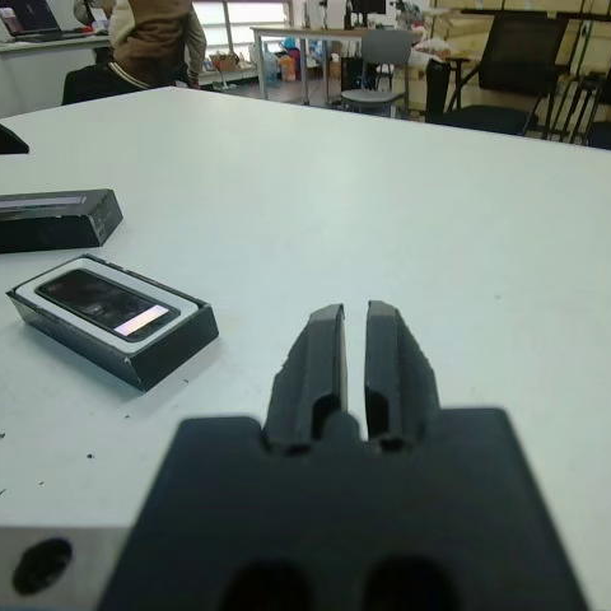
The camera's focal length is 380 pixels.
1. Compute the depth of the white-lined box at x=171, y=350 in camera coordinates. Answer in a sentence.
The estimated depth of the white-lined box at x=171, y=350 from the camera is 0.188 meters.
2. I'm about to grab the white-lined box at x=171, y=350. How wide is it? Answer in a sentence.
A grasp on the white-lined box at x=171, y=350 requires a jaw opening of about 0.056 meters.
3. How far is the table at x=545, y=231 from the seated person at x=158, y=33? Answer in a sentence.
A string stretched from the table at x=545, y=231 to the seated person at x=158, y=33 would measure 2.333 meters.
4. Which is closest to the camera between the seated person at x=158, y=33 and the table at x=545, y=231? Answer in a sentence.
The nearer to the camera, of the seated person at x=158, y=33 and the table at x=545, y=231, is the table.
